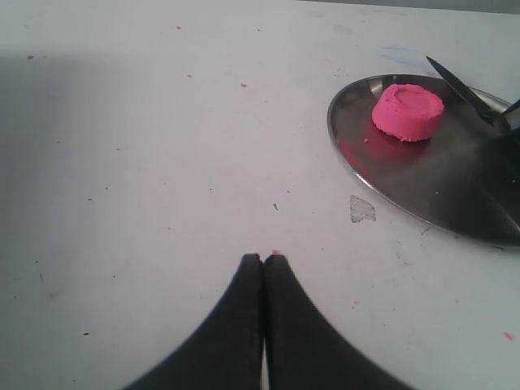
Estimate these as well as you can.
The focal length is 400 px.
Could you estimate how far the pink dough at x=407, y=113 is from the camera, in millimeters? 396 mm from the camera.
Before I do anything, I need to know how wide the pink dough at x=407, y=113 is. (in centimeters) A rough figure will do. Just about 6 cm.
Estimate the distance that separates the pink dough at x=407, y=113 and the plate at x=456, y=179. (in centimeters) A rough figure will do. Around 8 cm.
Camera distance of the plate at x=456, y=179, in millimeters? The depth is 378 mm.
